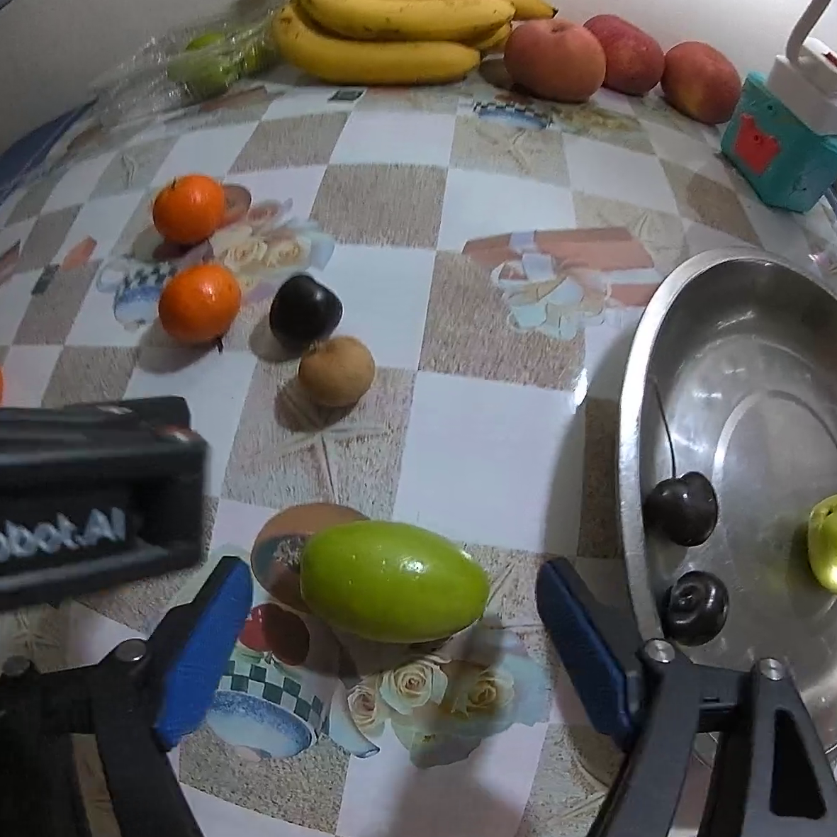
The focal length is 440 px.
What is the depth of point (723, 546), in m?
0.132
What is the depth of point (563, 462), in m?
0.149
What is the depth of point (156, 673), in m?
0.063
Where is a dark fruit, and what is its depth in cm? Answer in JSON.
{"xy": [682, 509], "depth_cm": 12.2}
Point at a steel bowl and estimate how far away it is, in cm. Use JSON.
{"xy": [740, 397], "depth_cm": 14.8}
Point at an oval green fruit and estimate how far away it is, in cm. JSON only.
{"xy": [378, 579], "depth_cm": 11.2}
